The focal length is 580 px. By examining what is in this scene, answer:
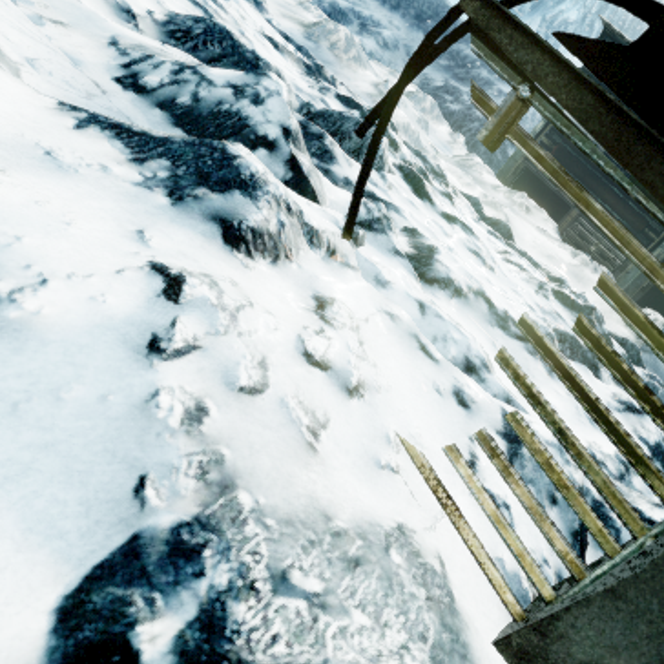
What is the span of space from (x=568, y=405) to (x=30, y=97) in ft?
6.15

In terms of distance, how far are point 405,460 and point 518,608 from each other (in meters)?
0.35

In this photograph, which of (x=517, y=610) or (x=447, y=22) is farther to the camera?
(x=447, y=22)

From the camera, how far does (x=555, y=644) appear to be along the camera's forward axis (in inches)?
33.0

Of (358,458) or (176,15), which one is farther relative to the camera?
(176,15)

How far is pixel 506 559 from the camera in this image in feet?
3.78

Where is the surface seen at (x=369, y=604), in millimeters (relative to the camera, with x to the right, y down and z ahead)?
(48, 308, 678)

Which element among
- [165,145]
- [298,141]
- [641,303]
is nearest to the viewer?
[165,145]

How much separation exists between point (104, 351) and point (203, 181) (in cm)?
64

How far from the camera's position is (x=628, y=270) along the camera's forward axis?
11.0 metres

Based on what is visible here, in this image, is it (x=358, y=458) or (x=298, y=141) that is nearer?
(x=358, y=458)

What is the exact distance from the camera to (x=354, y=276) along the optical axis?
1744 mm

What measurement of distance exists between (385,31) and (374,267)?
18.2m

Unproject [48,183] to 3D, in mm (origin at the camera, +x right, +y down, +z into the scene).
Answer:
(-465, -253, 1066)

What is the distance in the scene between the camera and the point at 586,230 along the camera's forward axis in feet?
37.4

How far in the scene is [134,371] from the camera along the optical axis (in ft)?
2.61

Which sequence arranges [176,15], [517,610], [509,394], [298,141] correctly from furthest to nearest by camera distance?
[176,15]
[298,141]
[509,394]
[517,610]

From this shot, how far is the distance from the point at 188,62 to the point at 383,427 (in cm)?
157

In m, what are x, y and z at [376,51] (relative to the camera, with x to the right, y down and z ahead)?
(1.36, -8.06, 16.46)

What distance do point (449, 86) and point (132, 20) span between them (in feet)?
51.0

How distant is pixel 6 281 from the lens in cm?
82

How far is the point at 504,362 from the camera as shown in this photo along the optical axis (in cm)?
98

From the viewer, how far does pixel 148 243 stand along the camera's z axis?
1081 millimetres
